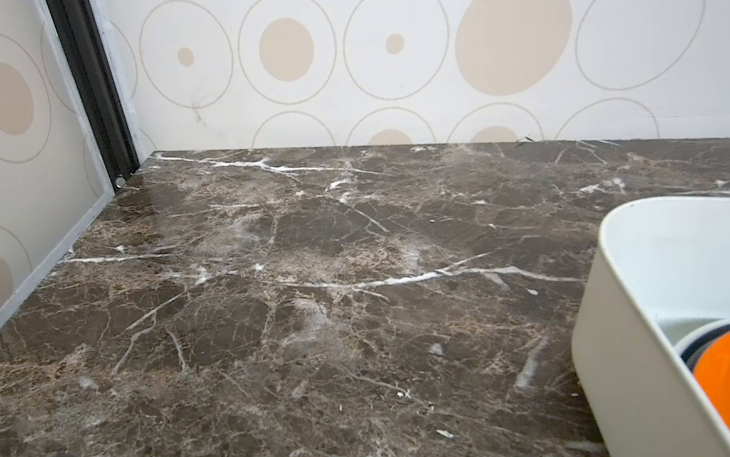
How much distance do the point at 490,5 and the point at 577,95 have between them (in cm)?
12.9

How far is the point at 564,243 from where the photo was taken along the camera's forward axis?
1.120 feet

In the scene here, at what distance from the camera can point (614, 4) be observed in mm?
441

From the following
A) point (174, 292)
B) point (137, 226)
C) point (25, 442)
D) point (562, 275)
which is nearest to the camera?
point (25, 442)

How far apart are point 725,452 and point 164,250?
0.327 metres

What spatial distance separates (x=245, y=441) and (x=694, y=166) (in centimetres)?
44.8

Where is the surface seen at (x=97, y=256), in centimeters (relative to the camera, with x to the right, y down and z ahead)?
(-22.1, 2.2, 31.7)

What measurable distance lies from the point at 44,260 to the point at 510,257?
0.421m

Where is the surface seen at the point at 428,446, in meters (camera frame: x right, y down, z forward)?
(0.029, 0.099, 0.210)

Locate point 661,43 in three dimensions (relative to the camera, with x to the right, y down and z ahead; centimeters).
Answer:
(27.3, -16.3, 45.9)

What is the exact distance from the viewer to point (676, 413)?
0.498 ft

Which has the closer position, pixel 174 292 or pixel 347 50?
pixel 174 292

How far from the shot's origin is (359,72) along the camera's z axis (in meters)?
0.459

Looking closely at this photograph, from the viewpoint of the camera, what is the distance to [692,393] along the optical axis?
144 mm

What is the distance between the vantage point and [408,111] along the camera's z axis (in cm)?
48.1

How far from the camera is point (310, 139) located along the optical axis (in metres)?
0.492

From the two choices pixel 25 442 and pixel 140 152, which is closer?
pixel 25 442

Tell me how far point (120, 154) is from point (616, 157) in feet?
1.723

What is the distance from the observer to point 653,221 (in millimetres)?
240

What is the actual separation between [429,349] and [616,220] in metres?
0.112

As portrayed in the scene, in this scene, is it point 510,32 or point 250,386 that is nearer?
point 250,386

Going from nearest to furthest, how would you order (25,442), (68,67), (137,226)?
(25,442) < (137,226) < (68,67)

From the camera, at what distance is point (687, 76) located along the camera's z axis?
476 mm
